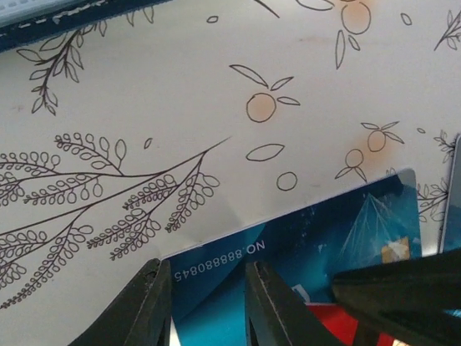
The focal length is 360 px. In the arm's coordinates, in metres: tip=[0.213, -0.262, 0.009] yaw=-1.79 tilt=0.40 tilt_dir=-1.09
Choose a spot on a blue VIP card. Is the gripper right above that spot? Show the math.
Blue VIP card: at (354, 231)
Where the gripper would land: (201, 271)
Offset right in the picture ≈ 0.050 m
Offset up in the picture ≈ 0.005 m
Picture right, in the arm's axes = (cos(yaw), sin(yaw)) = (cos(-1.79), sin(-1.79)) = (-0.217, -0.976)
Picture up, in the arm's axes = (-sin(yaw), cos(yaw)) = (0.976, -0.217)
Move = offset right * picture right + offset up * picture up = 0.050 * (-0.217, -0.976) + 0.005 * (0.976, -0.217) = (-0.006, -0.050) m
Goal = tip + move = (0.213, -0.262) + (-0.006, -0.050) = (0.207, -0.312) m
Length of the move = sqrt((-0.006)^2 + (-0.050)^2) = 0.050 m
Lined up (within 0.02 m)? 0.050 >= 0.02, so no
